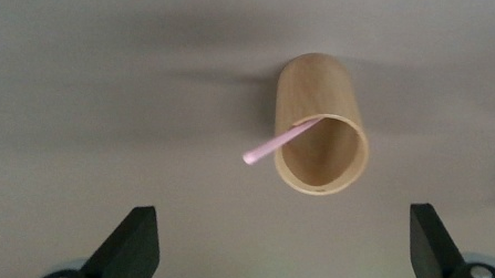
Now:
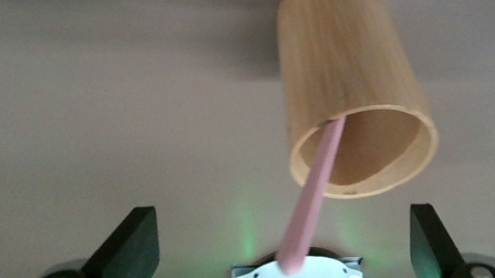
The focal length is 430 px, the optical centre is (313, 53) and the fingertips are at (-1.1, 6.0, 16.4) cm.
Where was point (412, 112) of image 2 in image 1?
[343, 119]
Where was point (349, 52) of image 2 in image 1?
[310, 92]
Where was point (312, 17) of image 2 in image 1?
[292, 78]
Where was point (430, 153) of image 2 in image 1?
[363, 151]
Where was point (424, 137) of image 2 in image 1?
[361, 143]
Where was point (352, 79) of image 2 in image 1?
[308, 104]
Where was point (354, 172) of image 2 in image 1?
[325, 178]
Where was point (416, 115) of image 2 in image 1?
[346, 121]
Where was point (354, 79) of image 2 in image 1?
[310, 104]
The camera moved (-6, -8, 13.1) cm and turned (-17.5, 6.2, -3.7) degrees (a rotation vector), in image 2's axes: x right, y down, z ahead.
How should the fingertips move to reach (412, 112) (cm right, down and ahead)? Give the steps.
Same point in image 1: (343, 119)
Lens distortion: small
With the camera's turn undone = (343, 119) rotated by (17.5, -6.2, 3.7) degrees = (296, -13)
Shift in y = -13 − 112 = -125 px
Pixels from centre = -13 − 53 = -66 px
Depth = (focal length × move down − pixels from centre × move ahead) / shift = (430 × (-8) − (-66) × 13.1) / (-125) = (-3440 − (-864.6)) / (-125) = -2575.4 / (-125) = 20.6 cm
Right of the camera = (x − centre x) × depth / focal length = (412 − 313) × 20.6 / 430 = 4.7 cm
Down from the camera = (y − centre y) × depth / focal length = (112 − 53) × 20.6 / 430 = 2.8 cm
From the fingertips = (right, down, depth) − fingertips = (4.7, 2.8, 20.6) − (-1.1, 6.0, 16.4) = (5.8, -3.2, 4.2) cm
Between the fingers? no
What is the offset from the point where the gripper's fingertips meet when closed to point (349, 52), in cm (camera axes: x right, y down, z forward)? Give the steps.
Same point in image 1: (310, 92)
Lens distortion: small
With the camera's turn undone = (310, 92) rotated by (17.5, -6.2, 3.7) degrees = (264, -43)
Shift in y = -43 − 52 = -95 px
Pixels from centre = -43 − 53 = -96 px
Depth = (focal length × move down − pixels from centre × move ahead) / shift = (430 × (-8) − (-96) × 13.1) / (-95) = (-3440 − (-1257.6)) / (-95) = -2182.4 / (-95) = 23.0 cm
Right of the camera = (x − centre x) × depth / focal length = (349 − 313) × 23.0 / 430 = 1.9 cm
Down from the camera = (y − centre y) × depth / focal length = (52 − 53) × 23.0 / 430 = -0.1 cm
From the fingertips = (right, down, depth) − fingertips = (1.9, -0.1, 23.0) − (-1.1, 6.0, 16.4) = (3.0, -6.1, 6.6) cm
Between the fingers? no
